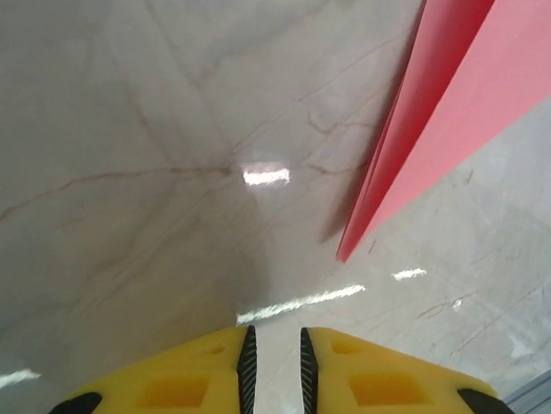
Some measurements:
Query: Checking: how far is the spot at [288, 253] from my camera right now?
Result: 9.3 centimeters
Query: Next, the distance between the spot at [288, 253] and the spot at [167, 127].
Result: 4.1 centimeters
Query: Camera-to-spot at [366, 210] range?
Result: 9.9 centimeters
